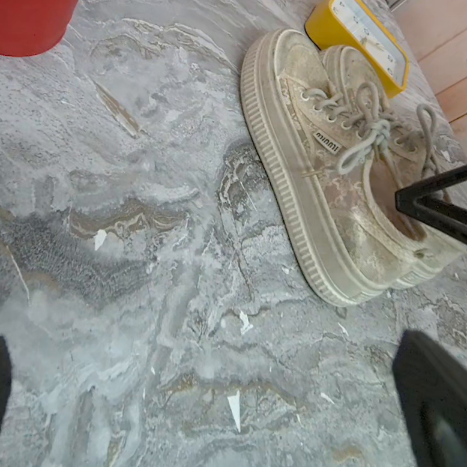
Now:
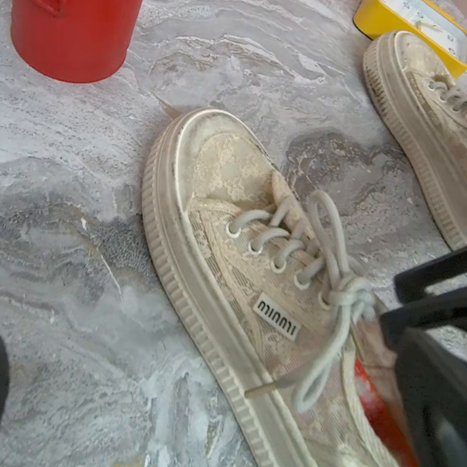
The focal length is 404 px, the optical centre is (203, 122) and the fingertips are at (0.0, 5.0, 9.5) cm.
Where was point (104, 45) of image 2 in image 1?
[39, 18]
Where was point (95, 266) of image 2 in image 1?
[2, 266]
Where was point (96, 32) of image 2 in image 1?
[30, 3]
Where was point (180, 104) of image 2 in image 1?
[119, 92]
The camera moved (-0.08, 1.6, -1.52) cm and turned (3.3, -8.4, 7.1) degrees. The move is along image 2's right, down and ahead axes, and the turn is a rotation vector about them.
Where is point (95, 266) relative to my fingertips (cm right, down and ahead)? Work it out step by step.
In image 1: (2, 266)
Lens distortion: small
Corrected for the turn = (2, 266) rotated by (-3.3, 8.4, -7.1) degrees = (87, 303)
Shift in y = 303 - 266 = 37 px
Pixels from centre = 303 - 122 = 181 px
Depth = (focal length * move down - pixels from centre * move ahead) / shift = (404 * 1.6 - 181 * (-1.52)) / 37 = (646.4 - (-275.12)) / 37 = 921.52 / 37 = 24.9 cm
Right of the camera ≈ -6.6 cm
Down from the camera ≈ 8.3 cm
From the fingertips = (right, down, depth) - fingertips = (-6.6, 8.3, 24.9) - (0.0, 5.0, 9.5) = (-6.6, 3.3, 15.4) cm
If I closed now, would that point be between the fingertips? no
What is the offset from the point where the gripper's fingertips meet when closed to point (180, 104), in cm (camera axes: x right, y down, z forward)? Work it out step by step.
In image 1: (119, 92)
Lens distortion: small, but non-square pixels can throw off triangulation
Depth ≈ 33.2 cm
Right of the camera = (x - centre x) * depth / focal length = (180 - 203) * 33.2 / 404 = -1.9 cm
Down from the camera = (y - centre y) * depth / focal length = (104 - 122) * 33.2 / 404 = -1.5 cm
From the fingertips = (right, down, depth) - fingertips = (-1.9, -1.5, 33.2) - (0.0, 5.0, 9.5) = (-1.9, -6.5, 23.7) cm
If I closed now, would that point be between the fingertips? no
